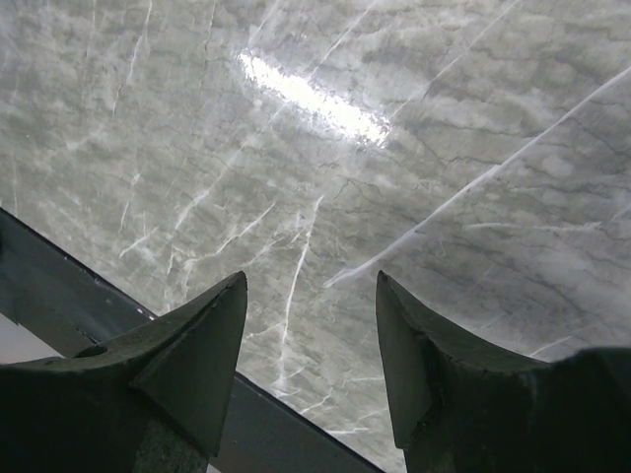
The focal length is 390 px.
In the depth comparison of the spot at 293,36 and the spot at 369,341, the closer one is the spot at 293,36.
In the depth comparison of the spot at 180,454 and the spot at 140,89, the closer one is the spot at 180,454.
In the depth comparison of the spot at 379,378 and the spot at 191,433, the closer one is the spot at 191,433.
The distance between the lens and the spot at 260,419 is 27.0 cm.
